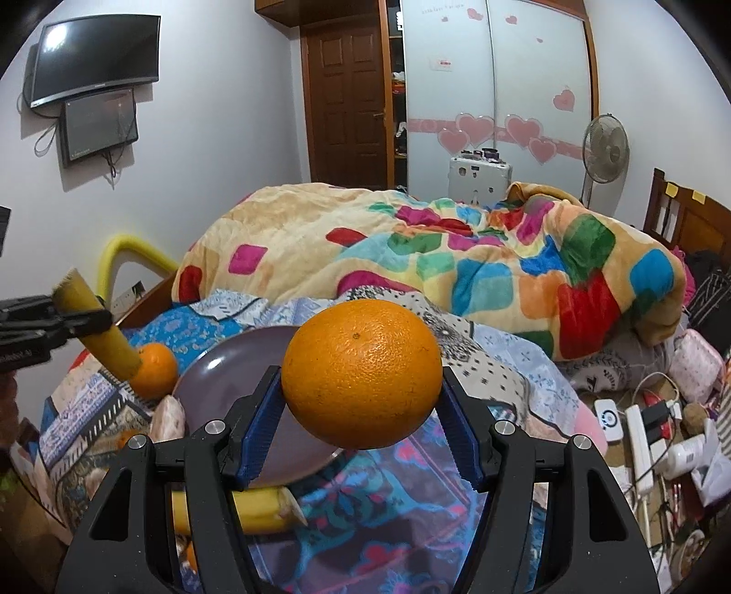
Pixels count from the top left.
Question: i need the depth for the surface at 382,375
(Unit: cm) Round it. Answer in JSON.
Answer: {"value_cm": 9}

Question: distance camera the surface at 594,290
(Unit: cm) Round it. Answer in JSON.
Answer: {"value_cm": 38}

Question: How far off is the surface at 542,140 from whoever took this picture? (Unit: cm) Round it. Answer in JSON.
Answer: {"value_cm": 136}

